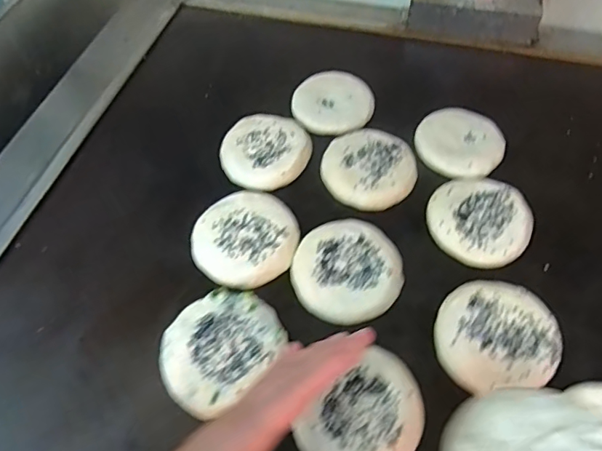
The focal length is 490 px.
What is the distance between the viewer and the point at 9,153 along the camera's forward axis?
2.179 ft

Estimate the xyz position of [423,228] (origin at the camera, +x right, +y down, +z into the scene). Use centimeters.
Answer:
(14.5, 0.3, 57.6)

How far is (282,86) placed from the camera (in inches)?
27.72

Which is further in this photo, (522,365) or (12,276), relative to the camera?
(12,276)

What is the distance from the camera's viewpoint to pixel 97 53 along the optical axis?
31.45 inches

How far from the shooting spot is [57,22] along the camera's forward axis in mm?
856

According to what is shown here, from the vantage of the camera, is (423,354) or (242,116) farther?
(242,116)

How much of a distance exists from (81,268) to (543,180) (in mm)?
587

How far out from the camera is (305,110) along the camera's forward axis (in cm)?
68.0

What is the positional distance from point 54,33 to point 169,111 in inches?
13.25

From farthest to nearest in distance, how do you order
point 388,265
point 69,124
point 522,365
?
1. point 69,124
2. point 388,265
3. point 522,365

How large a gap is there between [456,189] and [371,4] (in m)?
0.445

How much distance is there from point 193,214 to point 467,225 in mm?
323

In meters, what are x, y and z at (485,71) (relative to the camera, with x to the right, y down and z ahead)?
(0.285, -0.238, 0.751)

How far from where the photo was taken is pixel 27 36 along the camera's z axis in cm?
78.4

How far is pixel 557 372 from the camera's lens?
1.529 feet

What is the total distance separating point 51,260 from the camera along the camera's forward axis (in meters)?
0.573

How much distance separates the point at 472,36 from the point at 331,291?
51.3 cm

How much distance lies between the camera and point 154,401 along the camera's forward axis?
459 millimetres

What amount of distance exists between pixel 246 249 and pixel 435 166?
26.9cm

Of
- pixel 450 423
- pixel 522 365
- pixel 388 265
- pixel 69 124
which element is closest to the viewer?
pixel 450 423

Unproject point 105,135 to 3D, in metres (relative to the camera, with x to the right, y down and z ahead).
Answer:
(-0.275, -0.127, 0.684)

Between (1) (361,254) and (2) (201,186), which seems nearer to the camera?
(1) (361,254)
